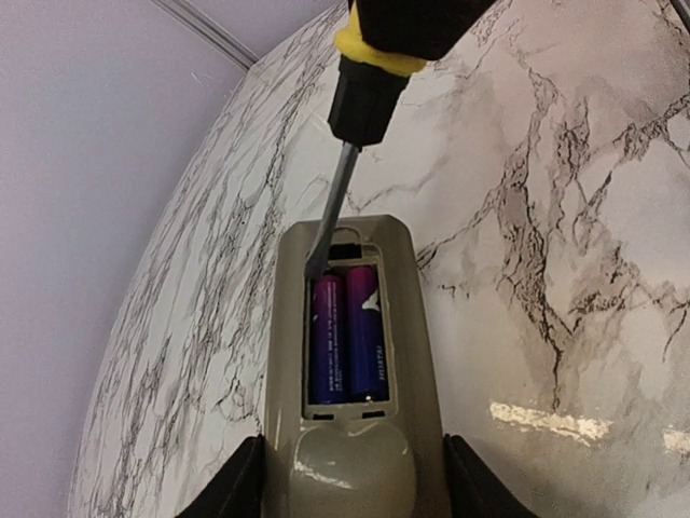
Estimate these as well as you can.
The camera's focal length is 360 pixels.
(1) Taking point (638, 57) as the reference, how far behind it is point (141, 412) in depth? Measure in mm.
Solution: ~184 mm
(2) Find the distance between point (94, 207) and the camera. Measure in mm.
Solution: ~531 mm
(3) Less than 300 mm from the camera: is that where point (67, 248) is?
Solution: No
(4) Which one is closer to the lens, point (364, 272) or point (256, 337), in this image?
Solution: Point (364, 272)
(5) Looking at this photo, what's the depth of point (610, 454)? Measure in mm.
Solution: ~72 mm
